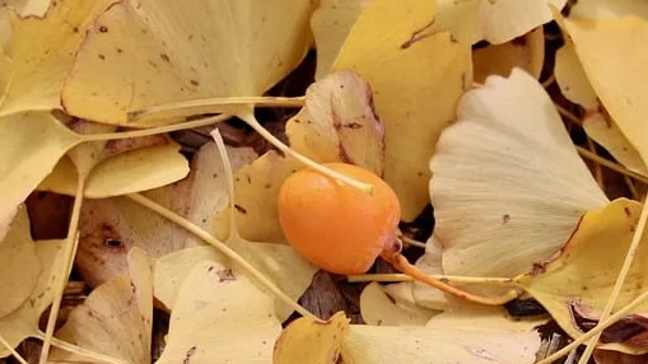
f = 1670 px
The fallen leaf at (192, 37) sits 354 mm from the camera.
In camera coordinates, the leaf stem at (222, 252) has a depth of 355 mm.
The spot at pixel (261, 28) is at a depth of 359 mm.
The camera is separated from the spot at pixel (238, 262) by 353 mm.
In camera coordinates, the spot at pixel (285, 250) has a depth of 357 mm.
The leaf stem at (222, 252) lies at a distance from the fallen leaf at (192, 37) of about 46 mm.
